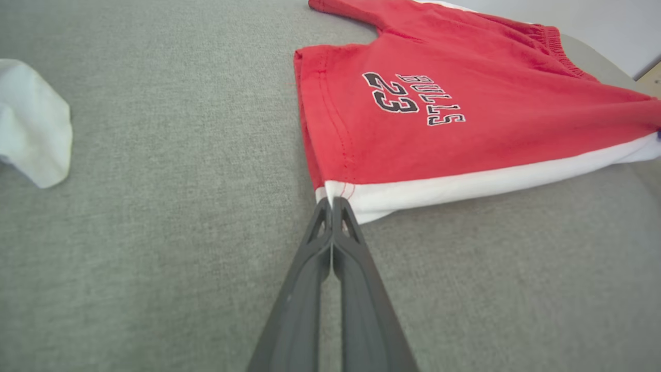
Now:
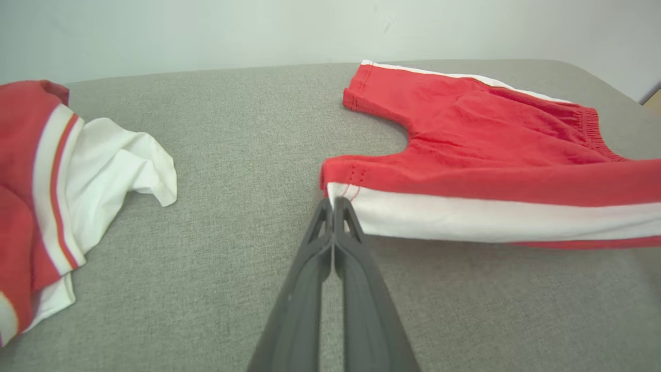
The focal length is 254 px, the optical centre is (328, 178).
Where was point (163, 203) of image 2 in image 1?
[40, 183]
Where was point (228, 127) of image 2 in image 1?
[167, 64]
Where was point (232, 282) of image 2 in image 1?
[158, 326]
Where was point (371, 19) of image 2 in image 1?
out of view
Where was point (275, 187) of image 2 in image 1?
[238, 160]
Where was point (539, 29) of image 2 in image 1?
out of view
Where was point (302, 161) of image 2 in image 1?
[281, 122]
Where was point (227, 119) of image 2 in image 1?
[167, 53]
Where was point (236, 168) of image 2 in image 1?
[174, 128]
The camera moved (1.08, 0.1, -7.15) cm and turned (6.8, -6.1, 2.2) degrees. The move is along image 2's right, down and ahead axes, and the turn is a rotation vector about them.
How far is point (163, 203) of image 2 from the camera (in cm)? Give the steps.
Same point in image 1: (40, 183)
Lens distortion: too large to triangulate
Estimated depth ≈ 18.3 cm
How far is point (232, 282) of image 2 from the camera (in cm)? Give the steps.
Same point in image 1: (158, 326)
Lens distortion: small
Without the rotation = (158, 326) rotated by (-6.8, 6.1, -2.2) degrees = (189, 364)
Disparity in y = 364 - 282 = 82 px
Pixels from centre = 364 - 178 = 186 px
Depth = (focal length * move down - pixels from centre * move ahead) / disparity = (254 * 0.1 - 186 * (-7.15)) / 82 = (25.4 - (-1329.9)) / 82 = 1355.3 / 82 = 16.5 cm
